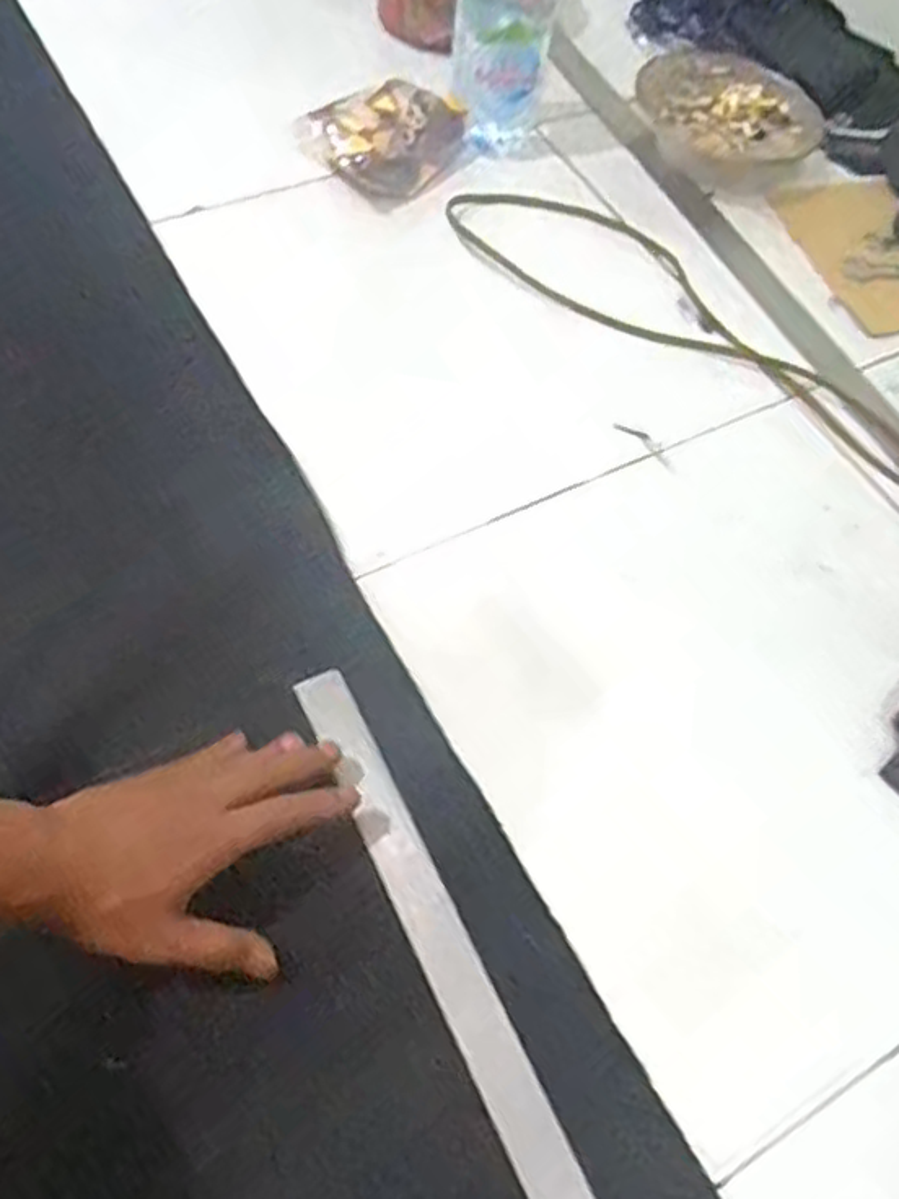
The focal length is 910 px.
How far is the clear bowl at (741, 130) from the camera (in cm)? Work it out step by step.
Edges: (644, 120), (825, 122)
Physical size ≈ 17.3 cm
Size in the image = √((825 - 644)² + (122 - 120)²) = 181 px
Depth = focal length · physical size / size in the image = 910 · 17.3 / 181 = 87.0 cm
